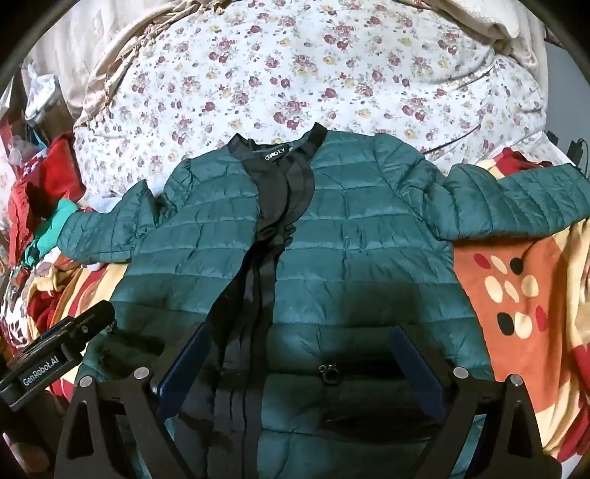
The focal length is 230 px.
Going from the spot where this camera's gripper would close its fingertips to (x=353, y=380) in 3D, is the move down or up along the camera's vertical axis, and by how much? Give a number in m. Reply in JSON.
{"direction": "down", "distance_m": 0.053}

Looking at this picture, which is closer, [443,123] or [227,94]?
[443,123]

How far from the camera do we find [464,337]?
0.153 metres

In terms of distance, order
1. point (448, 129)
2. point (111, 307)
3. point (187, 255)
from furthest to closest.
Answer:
point (448, 129) → point (187, 255) → point (111, 307)

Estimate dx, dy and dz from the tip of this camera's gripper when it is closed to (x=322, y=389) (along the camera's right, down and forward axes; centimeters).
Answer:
(1.8, 5.9, 2.0)

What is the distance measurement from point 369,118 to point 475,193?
0.848 feet

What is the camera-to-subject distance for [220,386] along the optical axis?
0.162 m

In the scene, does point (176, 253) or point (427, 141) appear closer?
point (176, 253)

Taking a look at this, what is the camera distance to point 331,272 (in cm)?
22.2

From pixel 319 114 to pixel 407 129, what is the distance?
0.174 meters

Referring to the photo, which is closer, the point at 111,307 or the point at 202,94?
the point at 111,307

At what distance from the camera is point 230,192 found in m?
0.340

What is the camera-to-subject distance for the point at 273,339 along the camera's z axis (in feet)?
0.590

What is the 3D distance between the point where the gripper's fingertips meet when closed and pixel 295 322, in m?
0.062

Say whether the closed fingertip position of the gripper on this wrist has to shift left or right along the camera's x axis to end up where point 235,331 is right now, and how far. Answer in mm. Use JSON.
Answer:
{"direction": "left", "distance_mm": 56}

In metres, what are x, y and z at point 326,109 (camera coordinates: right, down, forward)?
(0.058, -0.295, 0.370)

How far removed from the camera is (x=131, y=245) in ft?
1.022

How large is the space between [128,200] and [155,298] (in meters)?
0.232

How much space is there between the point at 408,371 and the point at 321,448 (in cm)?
9.4

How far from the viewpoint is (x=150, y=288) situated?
0.243m

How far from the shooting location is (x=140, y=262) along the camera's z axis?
0.281m

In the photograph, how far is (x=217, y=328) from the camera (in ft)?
0.624

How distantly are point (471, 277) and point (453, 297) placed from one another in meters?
0.082

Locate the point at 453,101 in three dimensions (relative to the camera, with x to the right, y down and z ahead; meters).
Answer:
(0.343, -0.350, 0.315)

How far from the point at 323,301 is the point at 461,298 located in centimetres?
14.0

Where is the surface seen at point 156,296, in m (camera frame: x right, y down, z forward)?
(-0.167, 0.043, 0.233)

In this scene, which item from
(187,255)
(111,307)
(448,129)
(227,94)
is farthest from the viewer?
(227,94)
